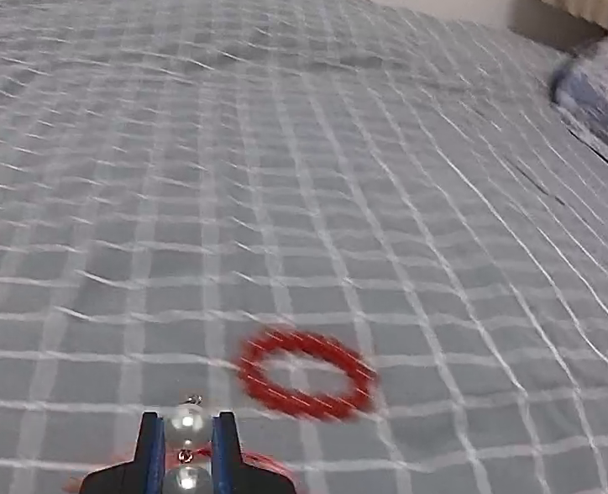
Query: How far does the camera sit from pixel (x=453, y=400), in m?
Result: 0.304 meters
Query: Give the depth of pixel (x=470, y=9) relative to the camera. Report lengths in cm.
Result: 113.4 centimeters
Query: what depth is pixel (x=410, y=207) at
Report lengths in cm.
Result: 50.1 centimeters
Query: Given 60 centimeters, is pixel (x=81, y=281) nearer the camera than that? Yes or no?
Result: Yes
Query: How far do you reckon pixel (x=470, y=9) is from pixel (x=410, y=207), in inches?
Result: 35.1 inches
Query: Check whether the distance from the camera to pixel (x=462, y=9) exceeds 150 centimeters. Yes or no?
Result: No
